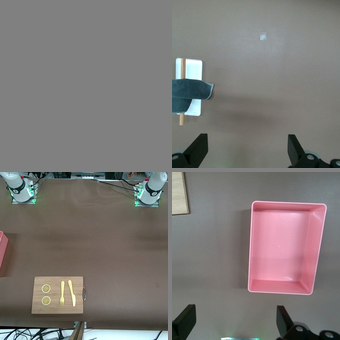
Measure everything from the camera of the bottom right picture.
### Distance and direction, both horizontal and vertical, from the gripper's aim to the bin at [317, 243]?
26.2 cm right; 7.4 cm up

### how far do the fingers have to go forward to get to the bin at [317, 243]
32.7 cm

